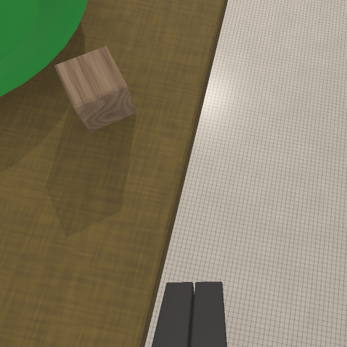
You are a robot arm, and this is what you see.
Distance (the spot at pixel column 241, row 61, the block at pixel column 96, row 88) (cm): 87.1
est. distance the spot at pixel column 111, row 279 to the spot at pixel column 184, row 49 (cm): 18.5
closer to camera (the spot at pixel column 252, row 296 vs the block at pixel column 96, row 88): block at pixel column 96, row 88
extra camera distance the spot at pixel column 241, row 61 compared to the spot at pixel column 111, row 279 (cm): 78.8
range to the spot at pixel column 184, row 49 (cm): 27.8
